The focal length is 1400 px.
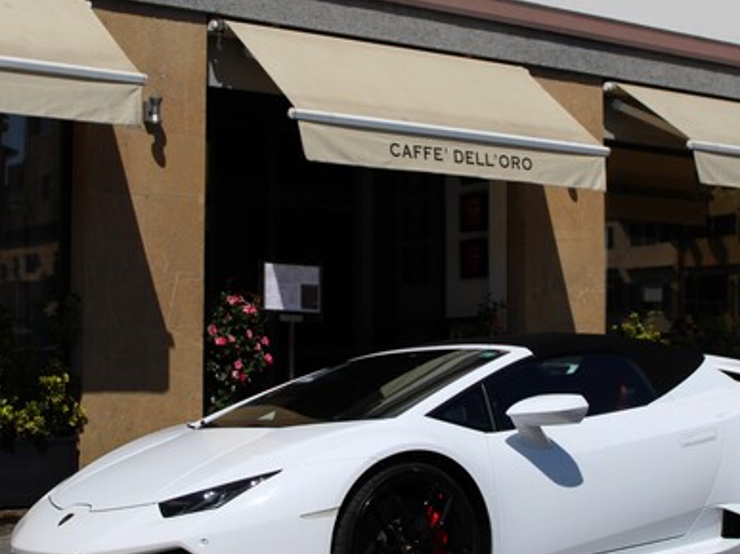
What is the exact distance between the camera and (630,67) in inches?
517

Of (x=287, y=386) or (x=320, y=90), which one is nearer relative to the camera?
(x=287, y=386)

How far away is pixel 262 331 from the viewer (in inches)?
444

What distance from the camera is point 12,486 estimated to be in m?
9.74

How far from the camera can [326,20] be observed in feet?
37.2

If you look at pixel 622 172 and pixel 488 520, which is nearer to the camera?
pixel 488 520

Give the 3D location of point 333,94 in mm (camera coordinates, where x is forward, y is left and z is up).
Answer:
(10112, 260, 1317)

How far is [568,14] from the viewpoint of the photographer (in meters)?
12.8

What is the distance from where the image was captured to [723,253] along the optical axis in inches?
573

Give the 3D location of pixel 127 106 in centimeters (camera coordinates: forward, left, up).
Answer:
(913, 157, 111)

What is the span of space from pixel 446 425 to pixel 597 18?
7387mm

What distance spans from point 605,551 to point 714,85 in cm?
802

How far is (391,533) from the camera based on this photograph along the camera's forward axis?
6.15 meters

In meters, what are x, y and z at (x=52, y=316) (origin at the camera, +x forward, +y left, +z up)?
(10.18, 2.28, -0.28)

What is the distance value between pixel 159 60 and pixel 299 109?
153 centimetres

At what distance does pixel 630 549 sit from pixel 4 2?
574 cm

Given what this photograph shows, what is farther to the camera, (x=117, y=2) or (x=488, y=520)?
(x=117, y=2)

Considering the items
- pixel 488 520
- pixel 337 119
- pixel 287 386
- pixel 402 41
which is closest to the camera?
pixel 488 520

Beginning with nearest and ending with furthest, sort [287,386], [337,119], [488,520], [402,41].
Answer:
[488,520] → [287,386] → [337,119] → [402,41]

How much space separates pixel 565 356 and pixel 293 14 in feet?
16.4

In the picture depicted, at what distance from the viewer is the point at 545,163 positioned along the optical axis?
35.1 ft

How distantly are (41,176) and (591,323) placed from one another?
505 cm

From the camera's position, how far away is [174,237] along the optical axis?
10498 millimetres
